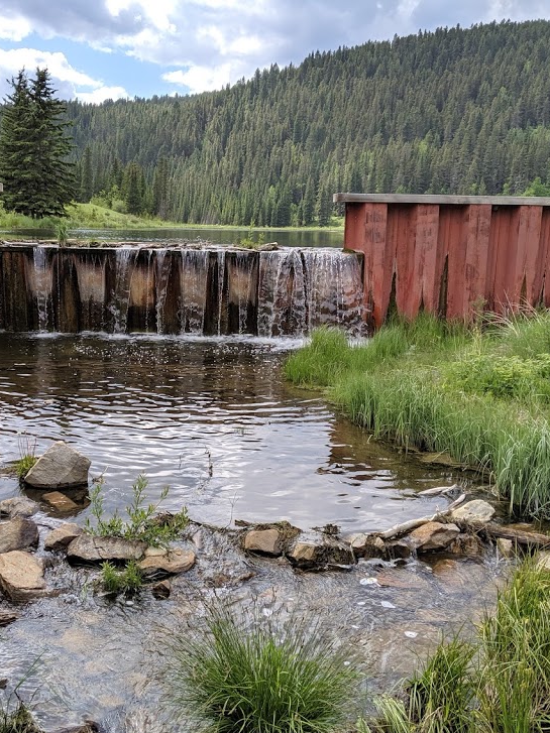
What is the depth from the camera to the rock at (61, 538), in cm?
611.7
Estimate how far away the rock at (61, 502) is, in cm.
705.5
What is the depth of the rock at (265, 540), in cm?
614.1
